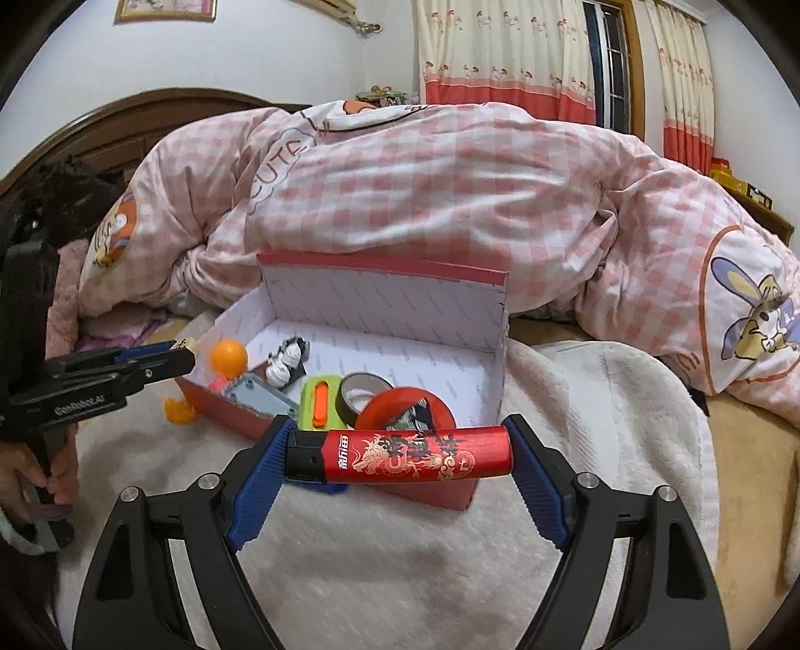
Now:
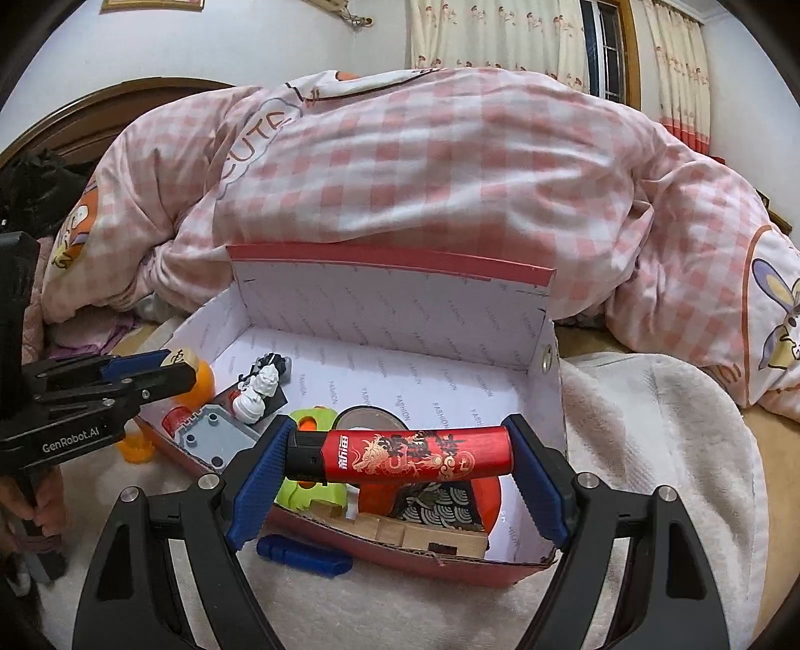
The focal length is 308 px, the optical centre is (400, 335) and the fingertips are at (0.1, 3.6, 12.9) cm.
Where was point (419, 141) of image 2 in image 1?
[406, 174]
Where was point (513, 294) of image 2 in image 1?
[478, 291]
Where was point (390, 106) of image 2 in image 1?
[386, 142]
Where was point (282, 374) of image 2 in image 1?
[303, 352]
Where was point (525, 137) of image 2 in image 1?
[489, 167]
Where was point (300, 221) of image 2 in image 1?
[316, 236]
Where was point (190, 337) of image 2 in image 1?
[226, 327]
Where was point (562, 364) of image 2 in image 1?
[521, 346]
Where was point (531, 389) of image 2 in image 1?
[495, 367]
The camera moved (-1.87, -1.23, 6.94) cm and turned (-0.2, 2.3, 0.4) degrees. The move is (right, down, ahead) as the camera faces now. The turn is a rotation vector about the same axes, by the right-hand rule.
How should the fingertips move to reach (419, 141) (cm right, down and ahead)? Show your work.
Same point in image 1: (406, 174)
Lens distortion: too large to triangulate
Estimated depth: about 18.4 cm
Right of the camera: about 1.3 cm
Down from the camera: about -13.6 cm
Offset = (right, down, depth) - fingertips = (1.3, -13.6, 18.4) - (0.1, 3.6, 12.9) = (1.2, -17.2, 5.5) cm
Between the fingers? no
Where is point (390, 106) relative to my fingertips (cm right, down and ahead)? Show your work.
Same point in image 1: (386, 142)
Lens distortion: too large to triangulate
Estimated depth: about 19.7 cm
Right of the camera: about -0.8 cm
Down from the camera: about -18.5 cm
Offset = (right, down, depth) - fingertips = (-0.8, -18.5, 19.7) - (0.1, 3.6, 12.9) = (-0.9, -22.1, 6.8) cm
Between the fingers? no
